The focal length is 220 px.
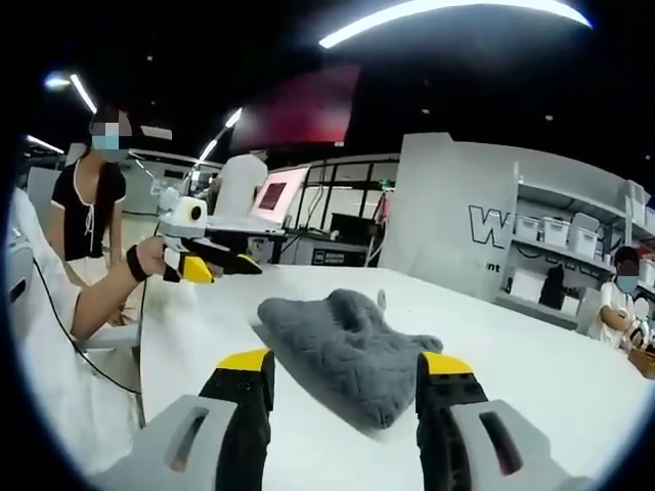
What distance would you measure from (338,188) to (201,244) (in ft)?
14.71

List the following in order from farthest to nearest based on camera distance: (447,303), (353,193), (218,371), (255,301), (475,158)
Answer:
(353,193)
(475,158)
(447,303)
(255,301)
(218,371)

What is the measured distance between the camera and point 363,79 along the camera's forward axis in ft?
1.83

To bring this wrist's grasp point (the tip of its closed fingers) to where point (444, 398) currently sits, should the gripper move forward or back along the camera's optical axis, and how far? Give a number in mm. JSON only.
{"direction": "back", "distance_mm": 68}

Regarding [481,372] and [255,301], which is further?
[255,301]

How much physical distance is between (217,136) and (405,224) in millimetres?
4252

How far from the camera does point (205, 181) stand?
4300 mm

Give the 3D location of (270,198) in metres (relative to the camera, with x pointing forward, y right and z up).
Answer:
(0.786, -0.264, 0.218)

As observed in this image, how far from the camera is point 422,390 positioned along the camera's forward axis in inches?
2.98

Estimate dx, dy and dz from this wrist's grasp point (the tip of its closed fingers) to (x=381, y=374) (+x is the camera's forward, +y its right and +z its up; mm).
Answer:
(62, 30, -64)

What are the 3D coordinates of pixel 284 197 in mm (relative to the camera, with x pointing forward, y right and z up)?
(716, -192, 200)

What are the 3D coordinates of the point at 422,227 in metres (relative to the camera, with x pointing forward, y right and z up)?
(2.784, 1.129, 0.379)

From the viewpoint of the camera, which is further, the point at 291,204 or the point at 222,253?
the point at 291,204

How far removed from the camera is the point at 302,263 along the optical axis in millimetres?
2454

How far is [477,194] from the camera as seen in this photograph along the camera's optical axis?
243.3 cm

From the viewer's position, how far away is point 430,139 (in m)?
2.70

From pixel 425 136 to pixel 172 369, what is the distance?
3556 millimetres

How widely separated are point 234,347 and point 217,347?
2.5 centimetres

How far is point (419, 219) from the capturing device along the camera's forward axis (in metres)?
2.81

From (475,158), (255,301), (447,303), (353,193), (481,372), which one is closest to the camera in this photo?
(481,372)

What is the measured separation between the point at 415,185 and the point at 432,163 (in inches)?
17.22

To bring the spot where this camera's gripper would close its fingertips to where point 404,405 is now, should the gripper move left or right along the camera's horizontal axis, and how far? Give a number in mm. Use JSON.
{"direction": "right", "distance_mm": 54}

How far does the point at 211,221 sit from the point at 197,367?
51.4 centimetres

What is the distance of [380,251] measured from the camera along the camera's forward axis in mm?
3148

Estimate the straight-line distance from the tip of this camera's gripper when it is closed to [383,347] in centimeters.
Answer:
13.8

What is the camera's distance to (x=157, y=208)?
25.6 centimetres
